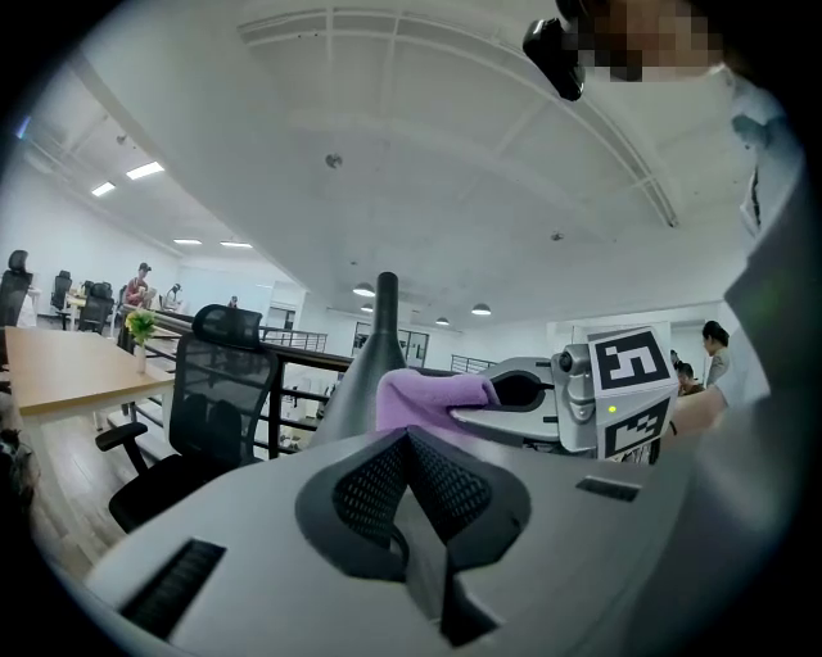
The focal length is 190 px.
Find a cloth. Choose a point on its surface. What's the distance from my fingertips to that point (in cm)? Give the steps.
Where the fingertips would meet: pixel (424, 416), depth: about 11.0 cm
Cloth: pixel (409, 398), depth: about 18.8 cm
Forward = object depth - fingertip depth = 18.8 - 11.0 = 7.8 cm
Right of the fingertips: about -1.0 cm
Down from the fingertips: about 1.8 cm
Total distance = sqrt(forward^2 + right^2 + down^2) = sqrt(7.8^2 + (-1.0)^2 + 1.8^2) = 8.1 cm
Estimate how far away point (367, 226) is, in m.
3.424
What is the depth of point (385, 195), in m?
2.685
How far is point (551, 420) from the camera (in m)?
0.131
